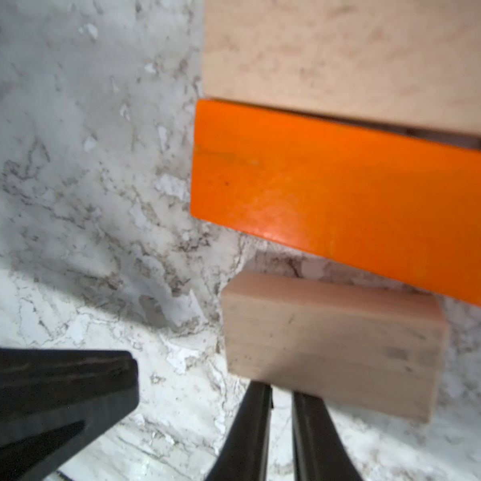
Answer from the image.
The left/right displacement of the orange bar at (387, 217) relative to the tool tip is 24 millimeters right.
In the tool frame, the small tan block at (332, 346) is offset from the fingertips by 15 millimeters right, 32 millimeters up and 10 millimeters back.
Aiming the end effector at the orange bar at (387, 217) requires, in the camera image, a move up.
